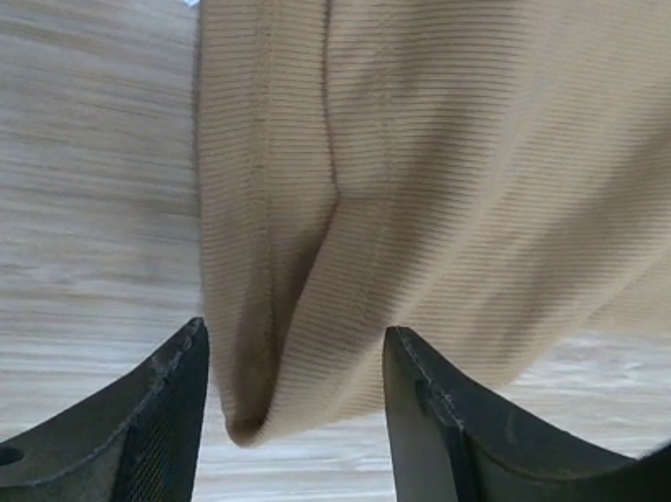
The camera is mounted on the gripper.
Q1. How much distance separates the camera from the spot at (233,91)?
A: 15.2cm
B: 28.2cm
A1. A: 15.2cm

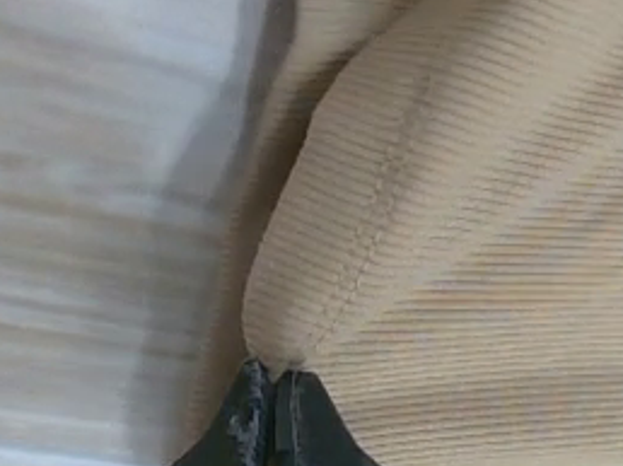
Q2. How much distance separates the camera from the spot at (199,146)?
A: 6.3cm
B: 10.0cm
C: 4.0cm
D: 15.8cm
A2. D: 15.8cm

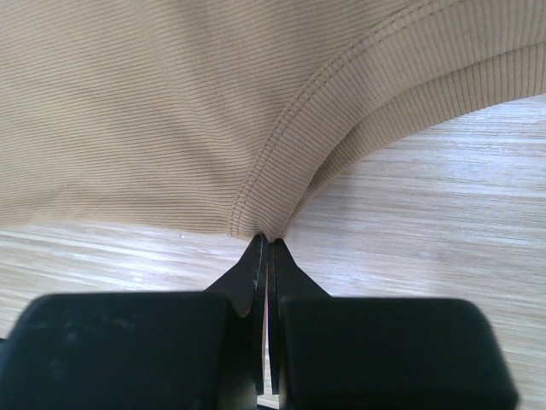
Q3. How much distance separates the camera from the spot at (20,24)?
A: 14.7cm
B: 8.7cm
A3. A: 14.7cm

